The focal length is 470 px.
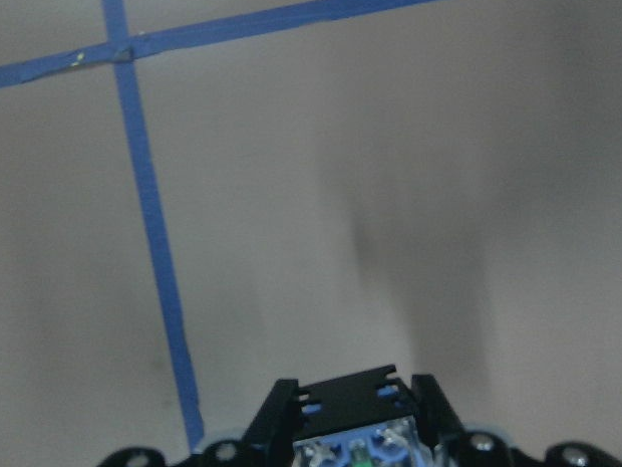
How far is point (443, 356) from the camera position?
214 millimetres

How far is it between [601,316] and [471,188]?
0.269 feet

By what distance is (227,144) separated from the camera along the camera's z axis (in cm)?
21.3

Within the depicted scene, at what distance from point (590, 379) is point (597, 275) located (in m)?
0.048

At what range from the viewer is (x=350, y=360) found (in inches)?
8.56

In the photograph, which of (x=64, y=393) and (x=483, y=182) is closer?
(x=483, y=182)

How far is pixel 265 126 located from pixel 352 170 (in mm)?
44

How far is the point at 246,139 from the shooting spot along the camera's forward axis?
21.2 centimetres

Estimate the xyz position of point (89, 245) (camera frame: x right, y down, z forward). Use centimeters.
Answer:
(-10.5, 0.6, 22.3)

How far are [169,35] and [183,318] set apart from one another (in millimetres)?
130

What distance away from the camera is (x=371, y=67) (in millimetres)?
204

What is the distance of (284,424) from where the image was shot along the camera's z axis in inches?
4.88

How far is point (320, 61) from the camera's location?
0.206 m

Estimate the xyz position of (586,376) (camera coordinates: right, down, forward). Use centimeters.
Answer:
(12.5, 6.5, 20.9)

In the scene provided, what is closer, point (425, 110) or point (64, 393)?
point (425, 110)

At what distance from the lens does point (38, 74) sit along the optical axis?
218mm

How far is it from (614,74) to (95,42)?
0.751 feet

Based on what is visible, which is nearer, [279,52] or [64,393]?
[279,52]

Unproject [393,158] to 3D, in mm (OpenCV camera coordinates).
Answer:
(37, -33, 207)

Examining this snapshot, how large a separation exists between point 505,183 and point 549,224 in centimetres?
2.7

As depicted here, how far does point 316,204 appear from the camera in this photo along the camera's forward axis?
0.212m
